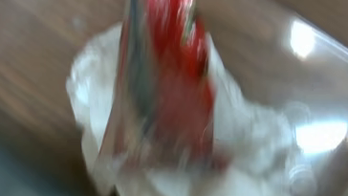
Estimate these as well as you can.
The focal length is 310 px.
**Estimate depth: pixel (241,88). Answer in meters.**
Approximately 0.20 meters.

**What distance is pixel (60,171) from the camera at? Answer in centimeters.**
Estimated at 21 centimeters.

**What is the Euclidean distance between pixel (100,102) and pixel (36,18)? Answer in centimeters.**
Best guess: 10 centimeters.

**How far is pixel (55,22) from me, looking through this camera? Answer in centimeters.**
Looks like 21 centimeters.

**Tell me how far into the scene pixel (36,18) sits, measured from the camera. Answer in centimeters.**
Pixel (36,18) sits about 22 centimeters away.

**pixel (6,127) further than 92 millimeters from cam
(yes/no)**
Yes

